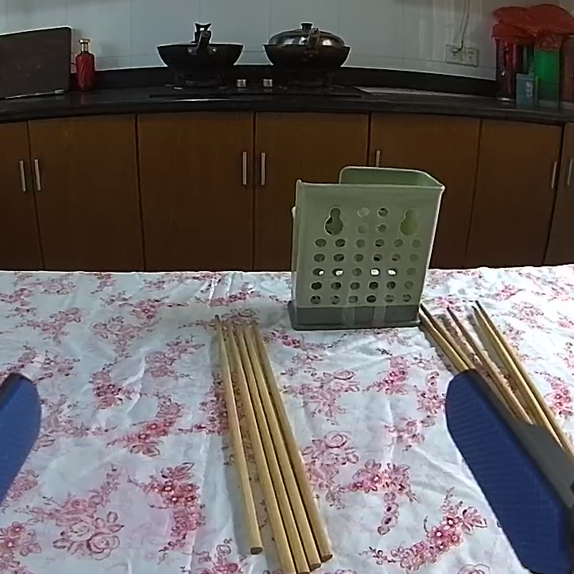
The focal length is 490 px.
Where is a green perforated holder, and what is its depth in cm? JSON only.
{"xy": [365, 246], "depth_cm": 43.4}
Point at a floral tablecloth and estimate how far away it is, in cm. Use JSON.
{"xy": [89, 519], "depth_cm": 24.5}
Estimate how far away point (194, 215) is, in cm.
164.0
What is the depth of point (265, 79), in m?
1.78
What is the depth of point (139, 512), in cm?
25.6
